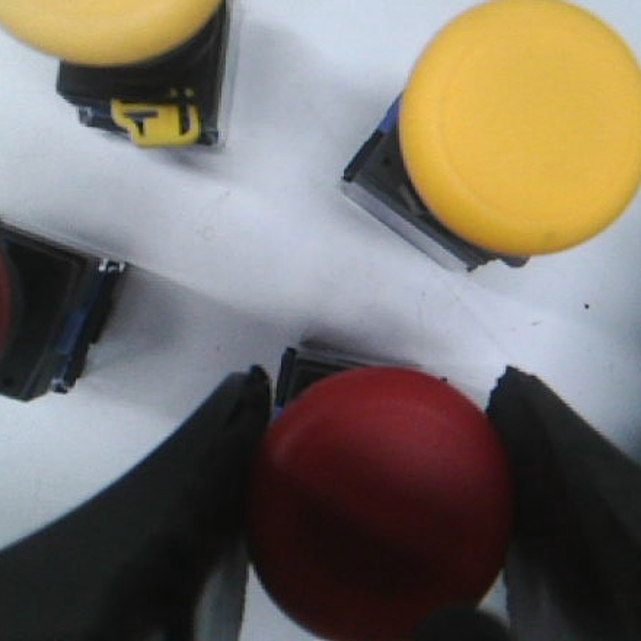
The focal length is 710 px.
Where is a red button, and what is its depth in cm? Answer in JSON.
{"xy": [382, 501], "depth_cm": 10.0}
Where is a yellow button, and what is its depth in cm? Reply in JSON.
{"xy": [528, 108], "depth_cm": 10.3}
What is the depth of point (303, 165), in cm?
17.3
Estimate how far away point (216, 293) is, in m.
0.170
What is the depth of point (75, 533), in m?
0.073
